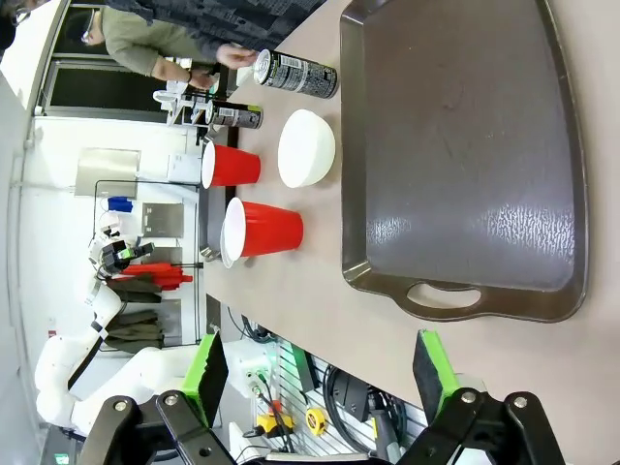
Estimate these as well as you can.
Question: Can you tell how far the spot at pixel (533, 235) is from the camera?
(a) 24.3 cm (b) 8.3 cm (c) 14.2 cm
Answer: (a) 24.3 cm

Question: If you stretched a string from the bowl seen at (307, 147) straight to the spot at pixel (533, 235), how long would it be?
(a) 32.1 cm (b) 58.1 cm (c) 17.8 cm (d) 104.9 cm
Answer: (a) 32.1 cm

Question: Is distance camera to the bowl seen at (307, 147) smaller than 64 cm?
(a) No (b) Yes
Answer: (b) Yes

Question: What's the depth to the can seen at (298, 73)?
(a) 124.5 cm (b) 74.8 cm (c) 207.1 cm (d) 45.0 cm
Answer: (d) 45.0 cm

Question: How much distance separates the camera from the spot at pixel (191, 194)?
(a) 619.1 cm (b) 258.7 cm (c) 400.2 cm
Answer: (c) 400.2 cm

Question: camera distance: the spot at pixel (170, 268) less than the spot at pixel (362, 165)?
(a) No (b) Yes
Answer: (a) No

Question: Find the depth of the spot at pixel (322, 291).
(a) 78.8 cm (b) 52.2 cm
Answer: (b) 52.2 cm

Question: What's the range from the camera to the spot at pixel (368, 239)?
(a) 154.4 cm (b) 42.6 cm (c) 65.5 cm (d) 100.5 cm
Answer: (b) 42.6 cm

